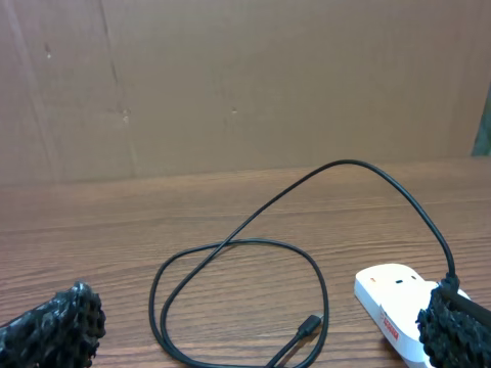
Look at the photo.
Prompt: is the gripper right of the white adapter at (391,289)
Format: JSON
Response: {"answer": false}

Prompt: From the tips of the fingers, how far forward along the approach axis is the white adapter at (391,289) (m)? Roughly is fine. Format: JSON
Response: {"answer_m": 0.17}

